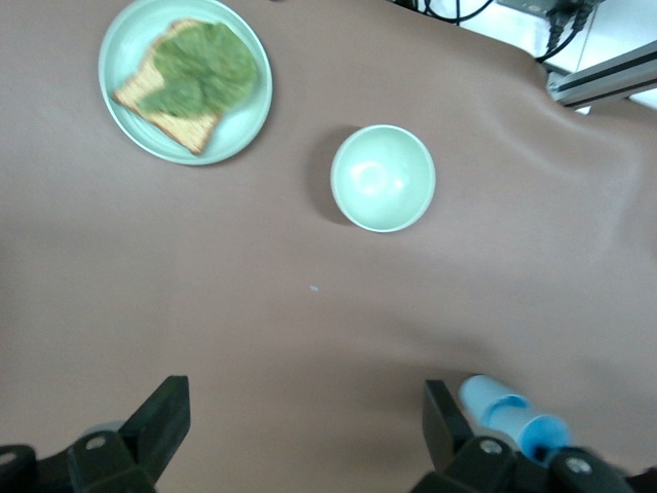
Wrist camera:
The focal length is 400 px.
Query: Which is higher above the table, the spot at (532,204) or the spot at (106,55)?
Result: spot at (106,55)
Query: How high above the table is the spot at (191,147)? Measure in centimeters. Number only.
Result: 2.5
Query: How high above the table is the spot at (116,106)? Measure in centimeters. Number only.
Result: 2.1
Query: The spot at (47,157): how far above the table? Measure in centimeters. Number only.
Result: 0.0
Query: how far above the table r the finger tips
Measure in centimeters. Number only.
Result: 39.5
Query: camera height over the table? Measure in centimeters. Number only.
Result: 54.9
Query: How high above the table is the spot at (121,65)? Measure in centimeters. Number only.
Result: 1.9
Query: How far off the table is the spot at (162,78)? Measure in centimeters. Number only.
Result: 3.4
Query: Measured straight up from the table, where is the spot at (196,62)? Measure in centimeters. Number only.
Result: 3.6
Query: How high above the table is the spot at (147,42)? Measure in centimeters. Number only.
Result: 1.8
